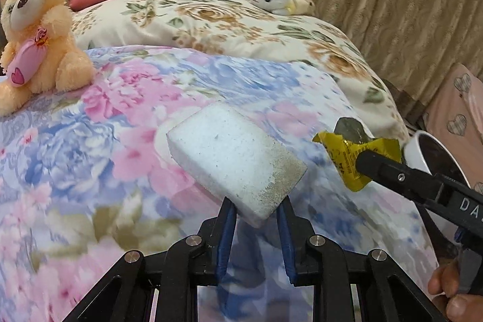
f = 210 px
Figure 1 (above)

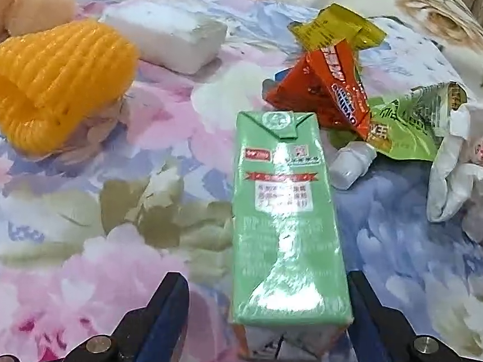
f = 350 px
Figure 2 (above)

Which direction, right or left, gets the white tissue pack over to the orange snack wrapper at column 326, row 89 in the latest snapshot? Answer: Right
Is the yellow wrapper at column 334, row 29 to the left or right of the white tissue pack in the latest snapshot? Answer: Right
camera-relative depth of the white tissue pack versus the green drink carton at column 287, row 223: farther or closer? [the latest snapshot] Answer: Farther
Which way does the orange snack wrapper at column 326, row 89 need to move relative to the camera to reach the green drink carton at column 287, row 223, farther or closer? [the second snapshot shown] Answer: Closer
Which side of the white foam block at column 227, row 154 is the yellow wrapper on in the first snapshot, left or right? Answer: Right
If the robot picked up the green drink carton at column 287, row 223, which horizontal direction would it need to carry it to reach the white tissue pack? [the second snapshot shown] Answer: Left
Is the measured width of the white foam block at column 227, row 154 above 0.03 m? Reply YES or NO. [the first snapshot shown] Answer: YES
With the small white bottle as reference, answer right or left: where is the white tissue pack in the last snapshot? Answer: Left
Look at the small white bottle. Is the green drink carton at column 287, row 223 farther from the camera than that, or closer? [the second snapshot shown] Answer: Closer
